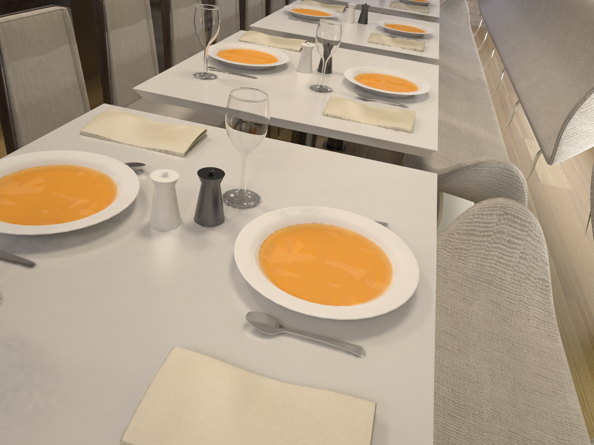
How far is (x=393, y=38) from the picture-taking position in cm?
261

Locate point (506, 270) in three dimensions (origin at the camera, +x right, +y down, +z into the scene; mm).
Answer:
(554, 183, 1359)

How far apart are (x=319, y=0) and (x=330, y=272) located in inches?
124

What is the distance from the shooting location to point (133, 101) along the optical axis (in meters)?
2.30

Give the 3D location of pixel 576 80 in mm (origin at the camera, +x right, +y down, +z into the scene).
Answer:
(1207, -519, 2216)

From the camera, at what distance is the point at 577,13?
2.49 meters

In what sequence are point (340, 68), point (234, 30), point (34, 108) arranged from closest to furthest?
point (34, 108), point (340, 68), point (234, 30)

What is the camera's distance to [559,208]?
114 inches

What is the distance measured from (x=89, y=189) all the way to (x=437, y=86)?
1447 mm

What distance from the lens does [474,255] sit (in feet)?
4.50

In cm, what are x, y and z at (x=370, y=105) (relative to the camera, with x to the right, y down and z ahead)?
(25, -32, 171)

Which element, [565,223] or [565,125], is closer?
[565,125]

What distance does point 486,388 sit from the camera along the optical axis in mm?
1089

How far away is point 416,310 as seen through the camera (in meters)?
0.84

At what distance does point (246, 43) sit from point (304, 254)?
56.0 inches

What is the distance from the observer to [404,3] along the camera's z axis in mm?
3779

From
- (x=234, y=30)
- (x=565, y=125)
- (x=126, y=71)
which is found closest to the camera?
(x=565, y=125)

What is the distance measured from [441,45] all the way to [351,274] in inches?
139

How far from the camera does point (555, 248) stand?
99.6 inches

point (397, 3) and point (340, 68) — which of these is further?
point (397, 3)

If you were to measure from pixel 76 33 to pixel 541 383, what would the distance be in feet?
9.87

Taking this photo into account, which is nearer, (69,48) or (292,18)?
(69,48)

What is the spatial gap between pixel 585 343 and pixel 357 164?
1.31 m
